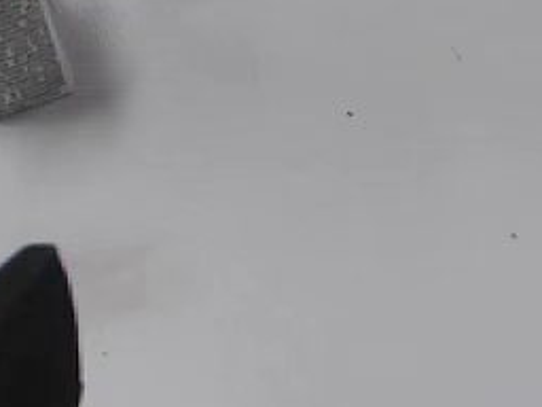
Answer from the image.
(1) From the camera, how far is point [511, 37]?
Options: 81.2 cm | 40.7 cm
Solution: 40.7 cm
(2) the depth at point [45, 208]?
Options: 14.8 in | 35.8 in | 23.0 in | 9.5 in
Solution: 14.8 in
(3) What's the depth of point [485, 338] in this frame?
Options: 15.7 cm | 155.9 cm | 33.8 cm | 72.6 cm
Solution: 33.8 cm
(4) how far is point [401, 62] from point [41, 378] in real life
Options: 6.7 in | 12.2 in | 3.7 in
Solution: 12.2 in
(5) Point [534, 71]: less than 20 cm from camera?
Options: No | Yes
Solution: No
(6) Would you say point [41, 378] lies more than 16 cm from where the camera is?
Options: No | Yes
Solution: No
